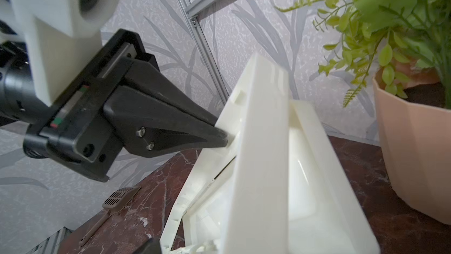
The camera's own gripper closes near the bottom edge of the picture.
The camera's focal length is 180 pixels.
offset from gripper axis to the plant pot at column 447, row 150 (metres; positive means right and down) ... 0.20, 0.00
approach-axis distance from the fingertips to the plant pot at column 447, row 150 (metres) ... 0.10
